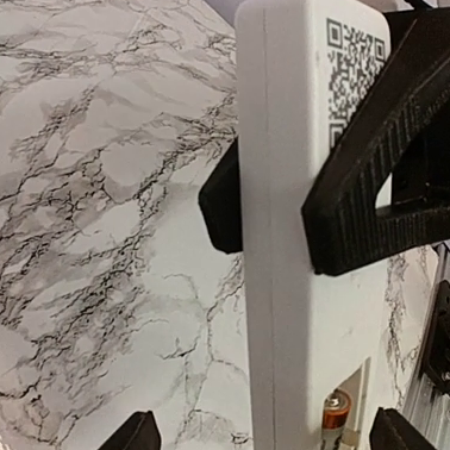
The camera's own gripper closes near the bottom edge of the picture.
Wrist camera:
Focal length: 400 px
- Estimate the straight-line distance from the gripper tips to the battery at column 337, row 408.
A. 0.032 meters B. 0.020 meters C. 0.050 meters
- B
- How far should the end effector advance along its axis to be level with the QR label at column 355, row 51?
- 0.018 meters.
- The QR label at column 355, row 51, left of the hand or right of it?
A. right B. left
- A
